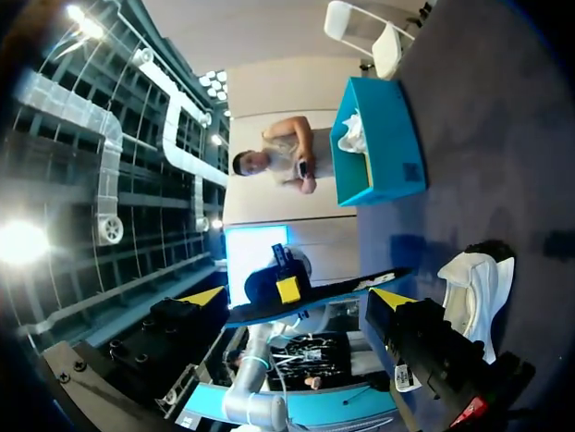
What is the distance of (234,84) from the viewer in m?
2.013

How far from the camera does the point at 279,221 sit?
6.654 ft

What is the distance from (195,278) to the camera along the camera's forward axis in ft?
15.823

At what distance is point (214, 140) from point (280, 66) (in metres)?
4.267

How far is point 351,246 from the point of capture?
2031mm

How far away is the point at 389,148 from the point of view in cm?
35.8

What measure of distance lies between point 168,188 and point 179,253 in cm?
186.3

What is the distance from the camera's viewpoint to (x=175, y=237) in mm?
4765

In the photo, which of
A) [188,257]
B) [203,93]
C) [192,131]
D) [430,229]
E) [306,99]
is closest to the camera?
[430,229]

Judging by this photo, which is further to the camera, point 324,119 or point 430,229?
point 324,119

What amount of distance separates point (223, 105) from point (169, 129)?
2.028m

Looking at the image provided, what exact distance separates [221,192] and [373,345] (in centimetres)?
615.0

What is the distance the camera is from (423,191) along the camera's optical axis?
0.366 meters

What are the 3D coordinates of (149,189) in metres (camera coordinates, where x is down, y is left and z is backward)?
(-0.648, 3.283, -3.740)

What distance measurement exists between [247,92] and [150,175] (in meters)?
3.227

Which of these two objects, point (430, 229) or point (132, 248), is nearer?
point (430, 229)

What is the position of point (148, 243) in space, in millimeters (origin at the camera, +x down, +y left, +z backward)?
(632, 3322, -3740)

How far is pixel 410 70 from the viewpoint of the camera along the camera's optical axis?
29.4 centimetres

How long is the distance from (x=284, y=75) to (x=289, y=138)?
1408mm

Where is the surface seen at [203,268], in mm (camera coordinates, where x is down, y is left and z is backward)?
(1573, 2547, -5362)

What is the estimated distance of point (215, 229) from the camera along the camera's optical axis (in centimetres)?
596.1

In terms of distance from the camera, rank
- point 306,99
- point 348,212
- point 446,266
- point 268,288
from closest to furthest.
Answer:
1. point 446,266
2. point 268,288
3. point 348,212
4. point 306,99

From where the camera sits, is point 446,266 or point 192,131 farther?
point 192,131
